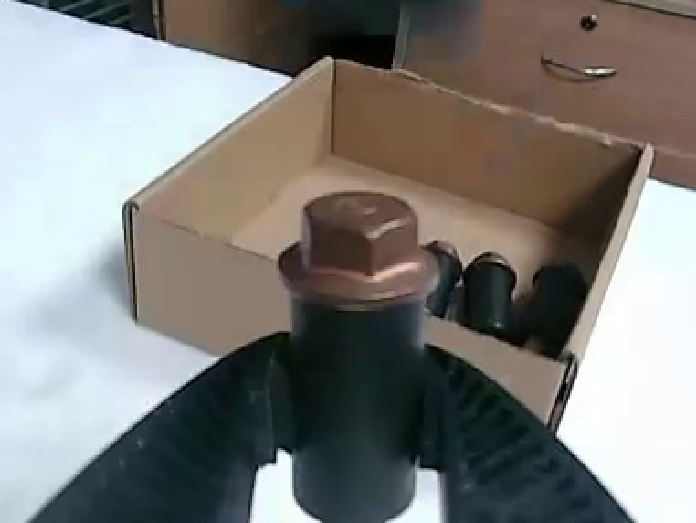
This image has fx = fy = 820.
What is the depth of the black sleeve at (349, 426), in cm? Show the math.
Actual span ~ 2.0 cm
Edge pixels: (295, 430), (423, 422)
Apparent span = sqrt((423 - 295)**2 + (430 - 422)**2) = 128 px
Distance = focal length * actual span / apparent span = 820 * 2.0 / 128 = 12.8 cm
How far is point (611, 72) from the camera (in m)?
1.128
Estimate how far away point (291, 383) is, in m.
0.126
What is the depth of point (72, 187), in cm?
35.8
